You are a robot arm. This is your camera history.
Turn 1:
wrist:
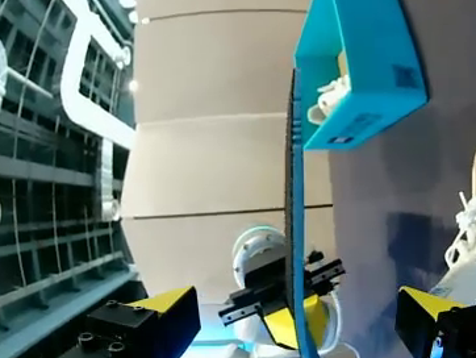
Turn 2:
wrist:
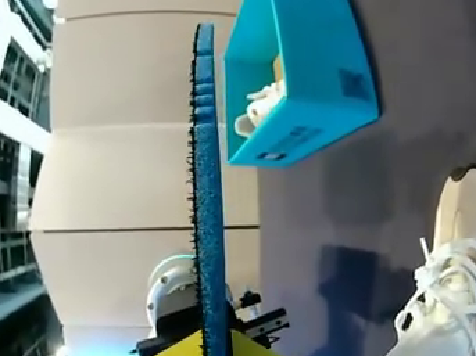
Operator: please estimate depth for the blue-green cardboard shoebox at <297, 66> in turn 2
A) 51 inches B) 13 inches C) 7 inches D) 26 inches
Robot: B)
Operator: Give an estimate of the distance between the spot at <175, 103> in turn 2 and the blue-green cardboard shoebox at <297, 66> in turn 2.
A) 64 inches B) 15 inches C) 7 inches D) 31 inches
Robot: A)
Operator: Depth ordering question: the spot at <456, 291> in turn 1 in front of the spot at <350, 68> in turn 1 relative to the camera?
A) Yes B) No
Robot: A)
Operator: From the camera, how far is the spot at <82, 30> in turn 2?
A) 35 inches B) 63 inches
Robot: B)
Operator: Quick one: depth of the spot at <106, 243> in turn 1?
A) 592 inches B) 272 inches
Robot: B)
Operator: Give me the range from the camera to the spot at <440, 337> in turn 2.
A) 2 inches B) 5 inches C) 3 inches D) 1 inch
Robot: B)
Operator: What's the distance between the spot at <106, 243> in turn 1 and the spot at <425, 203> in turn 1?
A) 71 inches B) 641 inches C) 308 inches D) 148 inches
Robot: C)
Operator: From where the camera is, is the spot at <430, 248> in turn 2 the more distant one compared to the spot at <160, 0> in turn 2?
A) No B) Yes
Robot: A)
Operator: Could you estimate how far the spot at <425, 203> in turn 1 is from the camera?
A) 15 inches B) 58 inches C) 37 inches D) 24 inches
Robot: A)
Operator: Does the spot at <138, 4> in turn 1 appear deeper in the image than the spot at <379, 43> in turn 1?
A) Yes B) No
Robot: A)
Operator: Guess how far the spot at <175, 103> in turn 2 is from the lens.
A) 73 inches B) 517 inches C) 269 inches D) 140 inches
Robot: A)
